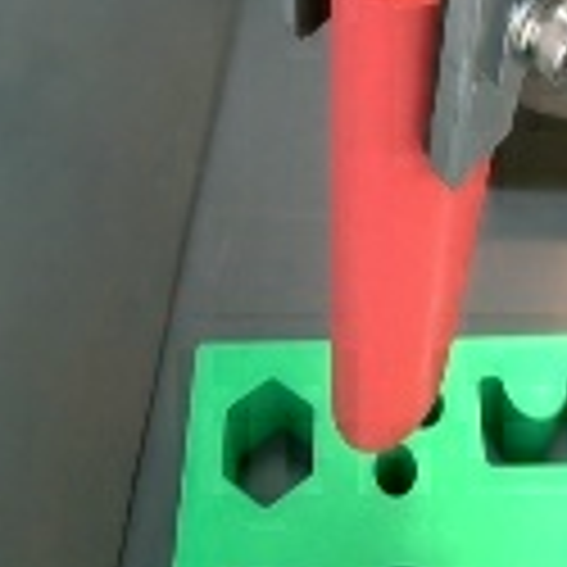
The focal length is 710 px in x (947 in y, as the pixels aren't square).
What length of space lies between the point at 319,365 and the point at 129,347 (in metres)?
0.12

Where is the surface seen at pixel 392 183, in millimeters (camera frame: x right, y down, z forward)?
(24, -16, 153)

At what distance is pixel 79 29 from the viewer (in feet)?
1.54

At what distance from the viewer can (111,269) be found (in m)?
0.45

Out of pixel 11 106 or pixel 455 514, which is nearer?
pixel 455 514

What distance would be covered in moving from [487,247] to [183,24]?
258 mm

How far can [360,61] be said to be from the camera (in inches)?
5.28

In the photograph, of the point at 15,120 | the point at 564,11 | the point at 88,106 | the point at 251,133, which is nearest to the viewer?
the point at 564,11

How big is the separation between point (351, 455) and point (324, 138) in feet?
0.70

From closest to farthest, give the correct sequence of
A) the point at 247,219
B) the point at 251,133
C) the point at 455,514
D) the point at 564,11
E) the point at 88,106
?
the point at 564,11 < the point at 455,514 < the point at 88,106 < the point at 247,219 < the point at 251,133

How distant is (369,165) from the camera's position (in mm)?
151

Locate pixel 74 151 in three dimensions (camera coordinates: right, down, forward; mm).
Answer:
(-128, -62, 448)

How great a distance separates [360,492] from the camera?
363 millimetres

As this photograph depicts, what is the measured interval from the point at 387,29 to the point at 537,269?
367mm

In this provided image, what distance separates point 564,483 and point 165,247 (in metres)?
0.27

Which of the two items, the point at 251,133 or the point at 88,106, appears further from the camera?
the point at 251,133

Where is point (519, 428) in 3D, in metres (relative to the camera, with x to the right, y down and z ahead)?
(0.128, 0.059, 0.382)

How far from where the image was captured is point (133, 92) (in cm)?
49.0

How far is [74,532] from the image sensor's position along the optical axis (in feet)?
1.30

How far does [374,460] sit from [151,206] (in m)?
0.20

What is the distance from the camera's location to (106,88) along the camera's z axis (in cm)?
47.5

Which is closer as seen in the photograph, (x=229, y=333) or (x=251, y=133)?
(x=229, y=333)

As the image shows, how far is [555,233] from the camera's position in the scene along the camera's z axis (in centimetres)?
47.0
